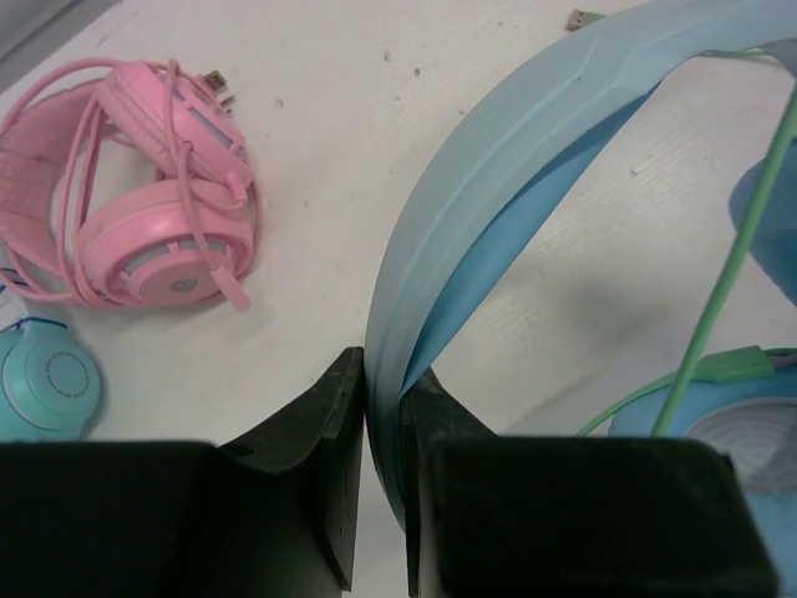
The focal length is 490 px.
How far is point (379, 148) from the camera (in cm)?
36.2
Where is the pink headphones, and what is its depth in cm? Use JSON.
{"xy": [172, 242], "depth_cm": 28.3}
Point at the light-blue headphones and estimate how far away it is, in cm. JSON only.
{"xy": [513, 158], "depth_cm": 9.7}
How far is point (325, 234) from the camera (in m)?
0.363
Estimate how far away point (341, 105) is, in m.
0.368
